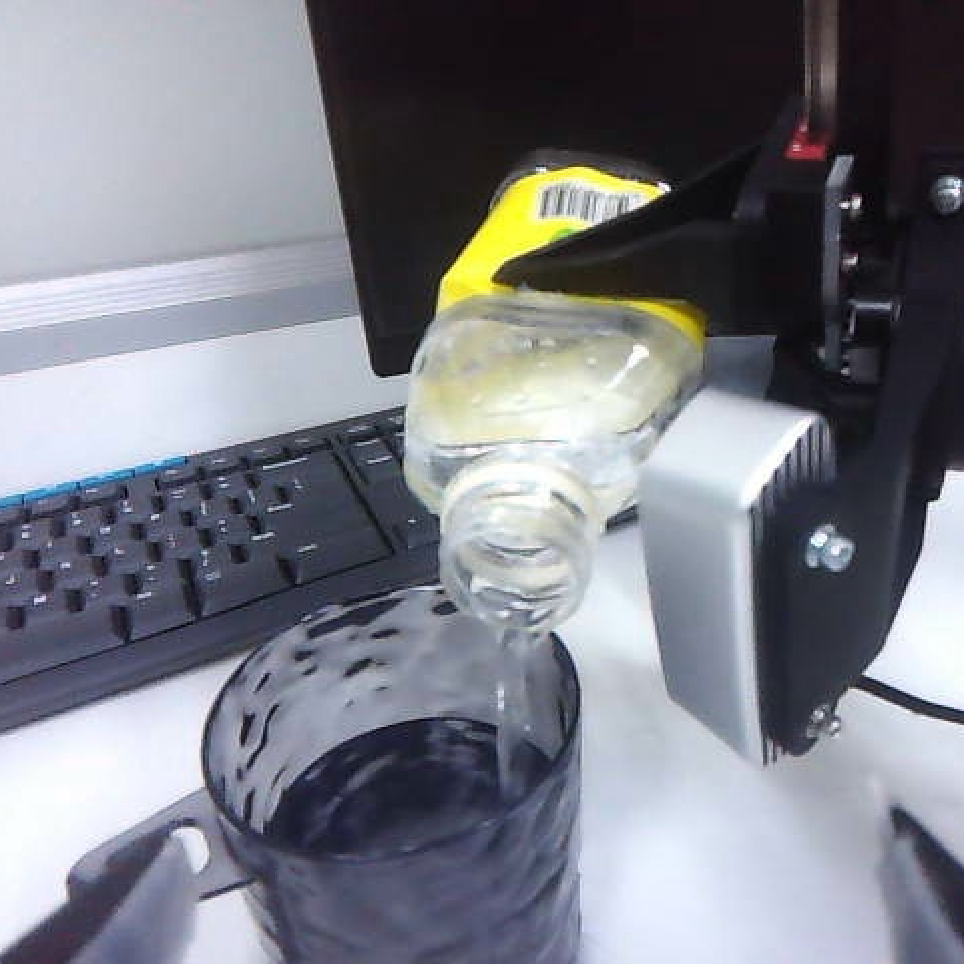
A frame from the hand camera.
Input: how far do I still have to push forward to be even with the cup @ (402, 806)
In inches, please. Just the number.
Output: 4.0
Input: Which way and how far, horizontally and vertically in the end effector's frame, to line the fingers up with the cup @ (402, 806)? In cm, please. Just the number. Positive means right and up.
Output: [-4.7, -10.8]
